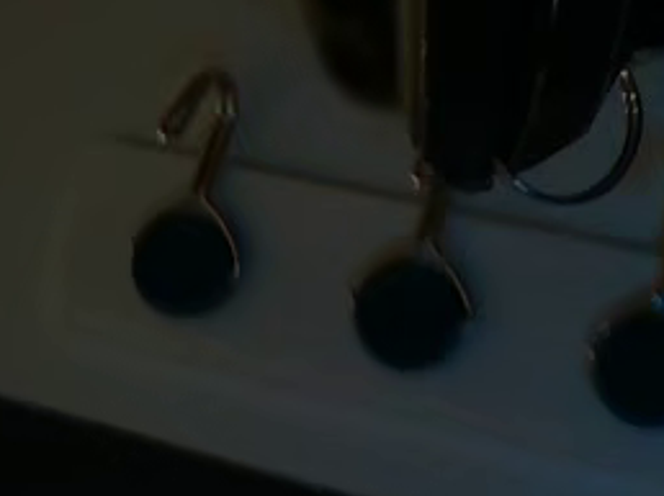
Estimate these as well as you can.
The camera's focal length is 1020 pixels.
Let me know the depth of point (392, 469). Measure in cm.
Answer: 19.0cm
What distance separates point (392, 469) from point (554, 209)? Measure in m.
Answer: 0.058m
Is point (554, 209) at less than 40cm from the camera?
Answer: yes
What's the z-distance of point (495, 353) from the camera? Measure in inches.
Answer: 7.2in
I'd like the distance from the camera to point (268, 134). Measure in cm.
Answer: 19.2cm
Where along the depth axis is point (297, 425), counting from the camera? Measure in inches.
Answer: 7.7in
